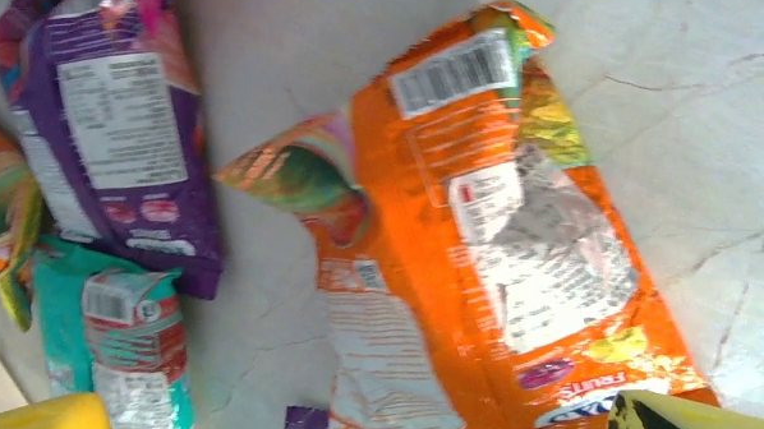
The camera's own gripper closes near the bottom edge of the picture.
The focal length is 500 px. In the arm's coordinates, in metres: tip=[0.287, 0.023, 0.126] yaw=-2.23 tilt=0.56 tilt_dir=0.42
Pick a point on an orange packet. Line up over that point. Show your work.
Orange packet: at (483, 253)
Where the gripper would land: (460, 308)
Offset right in the image ≈ 0.006 m
Offset up in the image ≈ 0.016 m
Image right, in the arm's axes = (cos(yaw), sin(yaw)) = (cos(-2.23), sin(-2.23)) = (-0.612, -0.790)
Image up, in the arm's axes = (-sin(yaw), cos(yaw)) = (0.790, -0.612)
Move = offset right × image right + offset up × image up = 0.006 × (-0.612, -0.790) + 0.016 × (0.790, -0.612) = (0.009, -0.015) m
Goal = tip + move = (0.287, 0.023) + (0.009, -0.015) = (0.296, 0.008) m
Distance to move = √(0.009² + (-0.015)²) = 0.017 m
Lined up before moving (within 0.02 m)? 0.017 < 0.02, so yes
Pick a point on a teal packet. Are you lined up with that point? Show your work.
Teal packet: at (125, 369)
Where the gripper would land: (460, 308)
Offset right in the image ≈ -0.184 m
Offset up in the image ≈ -0.071 m
Image right, in the arm's axes = (cos(yaw), sin(yaw)) = (cos(-2.23), sin(-2.23)) = (-0.612, -0.790)
Image up, in the arm's axes = (-sin(yaw), cos(yaw)) = (0.790, -0.612)
Move = offset right × image right + offset up × image up = -0.184 × (-0.612, -0.790) + (-0.071) × (0.790, -0.612) = (0.057, 0.189) m
Goal = tip + move = (0.287, 0.023) + (0.057, 0.189) = (0.344, 0.212) m
Distance to move = √(0.057² + 0.189²) = 0.197 m
Lined up (within 0.02 m)? 0.197 ≥ 0.02, so no
